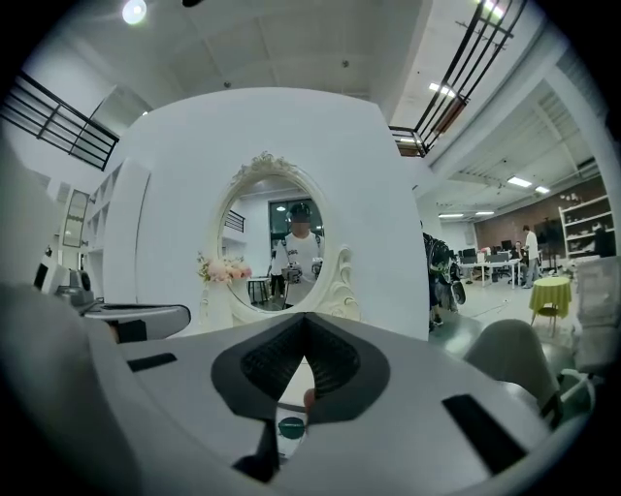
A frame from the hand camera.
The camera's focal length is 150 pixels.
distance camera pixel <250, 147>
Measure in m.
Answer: Its depth is about 0.612 metres.
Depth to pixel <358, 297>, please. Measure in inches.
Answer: Roughly 19.4 inches from the viewpoint.
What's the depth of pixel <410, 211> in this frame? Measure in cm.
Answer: About 54.3 centimetres from the camera.
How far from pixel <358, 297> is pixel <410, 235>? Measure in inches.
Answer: ~13.1 inches
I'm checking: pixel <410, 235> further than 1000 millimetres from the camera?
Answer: No.
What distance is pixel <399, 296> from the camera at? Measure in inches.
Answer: 19.5 inches or so.
